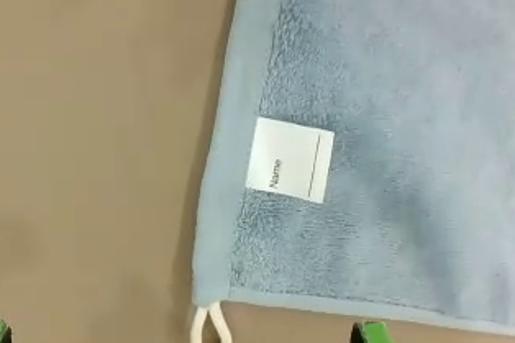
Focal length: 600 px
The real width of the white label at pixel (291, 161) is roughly 3.5 cm.
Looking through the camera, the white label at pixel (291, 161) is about 25.1 cm away.
